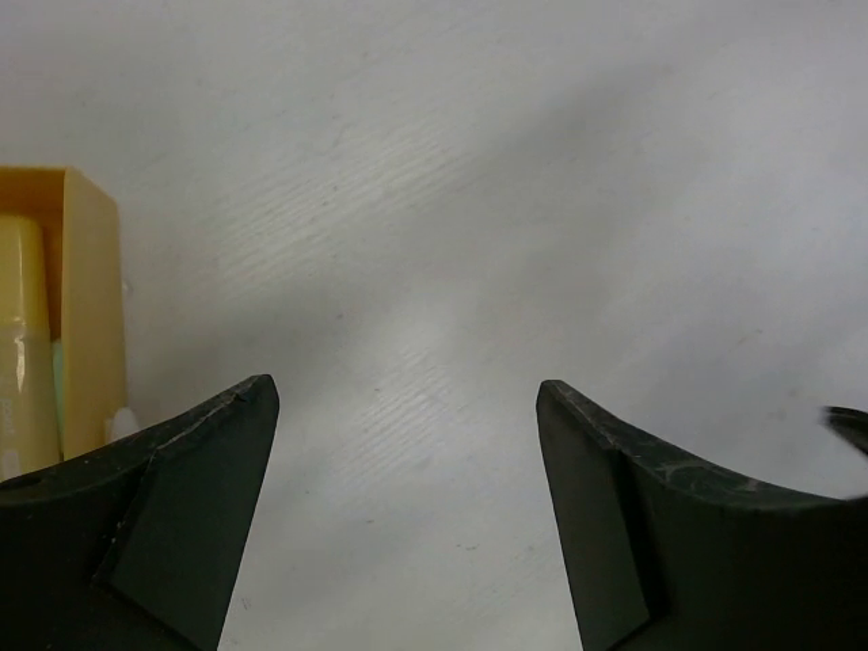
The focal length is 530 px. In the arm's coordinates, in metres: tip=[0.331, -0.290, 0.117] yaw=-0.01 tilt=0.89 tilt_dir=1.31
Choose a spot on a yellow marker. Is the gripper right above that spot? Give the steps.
Yellow marker: pixel (29, 414)
Where the gripper would land: (350, 359)
Gap right in the image ≈ -0.120 m
Gap up in the image ≈ -0.015 m
Image right, in the arm's axes = (cos(yaw), sin(yaw)) = (cos(-0.01), sin(-0.01)) = (1.000, -0.010)
Image up, in the arm's axes = (-sin(yaw), cos(yaw)) = (0.010, 1.000)
Move = gap right × image right + gap up × image up = -0.120 × (1.000, -0.010) + (-0.015) × (0.010, 1.000) = (-0.120, -0.014) m
New position = tip + move = (0.331, -0.290) + (-0.120, -0.014) = (0.211, -0.304) m
Distance to move = √((-0.120)² + (-0.014)²) = 0.121 m
Lined up (within 0.02 m)? 0.121 ≥ 0.02, so no
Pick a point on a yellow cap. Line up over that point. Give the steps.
Yellow cap: pixel (22, 258)
Where the gripper would land: (350, 359)
Gap right in the image ≈ -0.121 m
Gap up in the image ≈ 0.041 m
Image right, in the arm's axes = (cos(yaw), sin(yaw)) = (cos(-0.01), sin(-0.01)) = (1.000, -0.010)
Image up, in the arm's axes = (-sin(yaw), cos(yaw)) = (0.010, 1.000)
Move = gap right × image right + gap up × image up = -0.121 × (1.000, -0.010) + 0.041 × (0.010, 1.000) = (-0.121, 0.042) m
New position = tip + move = (0.331, -0.290) + (-0.121, 0.042) = (0.210, -0.248) m
Distance to move = √((-0.121)² + 0.042²) = 0.128 m
Lined up before the move (within 0.02 m)? 0.128 ≥ 0.02, so no
